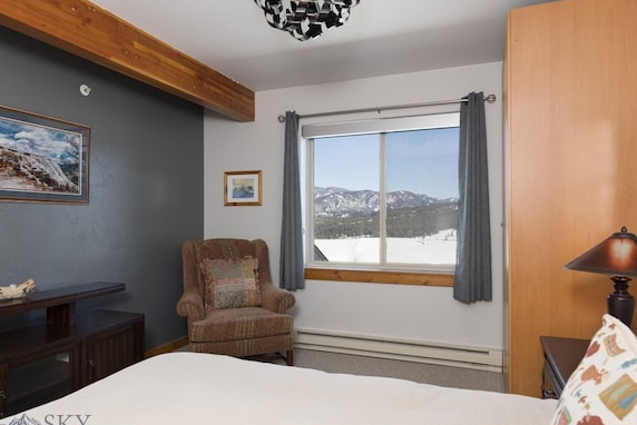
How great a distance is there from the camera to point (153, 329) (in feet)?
11.5

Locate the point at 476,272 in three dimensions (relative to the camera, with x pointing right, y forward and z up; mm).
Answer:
(1263, 3157, -479)

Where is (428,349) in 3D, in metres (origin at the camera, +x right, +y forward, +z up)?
(0.93, 3.32, -1.17)

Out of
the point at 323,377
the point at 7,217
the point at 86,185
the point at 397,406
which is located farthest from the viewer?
the point at 86,185

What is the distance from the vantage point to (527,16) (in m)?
2.16

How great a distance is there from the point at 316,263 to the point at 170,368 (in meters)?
2.50

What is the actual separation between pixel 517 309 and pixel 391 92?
2155 mm

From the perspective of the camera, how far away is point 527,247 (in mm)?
2153

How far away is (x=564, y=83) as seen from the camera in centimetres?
209

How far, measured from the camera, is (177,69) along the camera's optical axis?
9.68 ft

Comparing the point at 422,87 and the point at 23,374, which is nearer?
the point at 23,374

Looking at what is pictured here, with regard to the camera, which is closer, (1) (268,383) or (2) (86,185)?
(1) (268,383)

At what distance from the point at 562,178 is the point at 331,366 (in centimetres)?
221

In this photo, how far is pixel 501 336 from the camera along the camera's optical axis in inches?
126

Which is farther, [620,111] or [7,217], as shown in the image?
[7,217]

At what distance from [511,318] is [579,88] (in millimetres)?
1269

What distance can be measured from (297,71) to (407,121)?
1054mm

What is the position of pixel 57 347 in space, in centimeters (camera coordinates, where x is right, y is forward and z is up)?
(-146, 215, -76)

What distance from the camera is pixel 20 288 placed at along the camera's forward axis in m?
2.21

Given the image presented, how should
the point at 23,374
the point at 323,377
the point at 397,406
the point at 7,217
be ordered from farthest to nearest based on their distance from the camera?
the point at 7,217 > the point at 23,374 > the point at 323,377 > the point at 397,406

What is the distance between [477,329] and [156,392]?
8.97 ft

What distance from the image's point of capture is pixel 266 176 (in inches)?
156

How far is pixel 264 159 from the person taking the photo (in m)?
3.98
